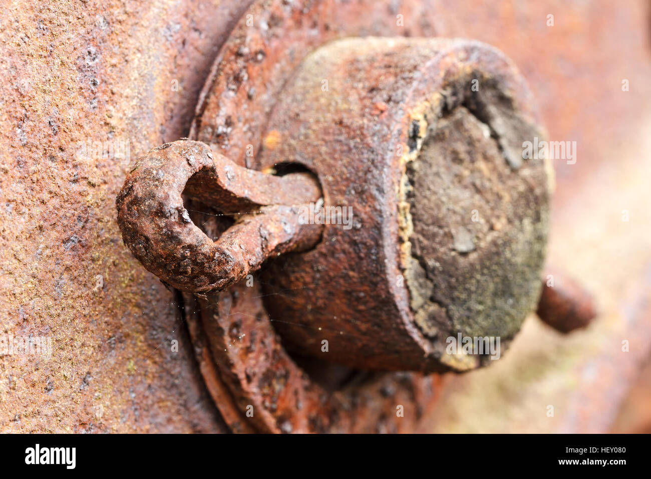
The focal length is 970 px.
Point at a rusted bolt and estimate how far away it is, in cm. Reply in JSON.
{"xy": [394, 198], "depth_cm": 11.9}
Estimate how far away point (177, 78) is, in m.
0.124
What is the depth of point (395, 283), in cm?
12.0
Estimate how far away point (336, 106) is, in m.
0.125
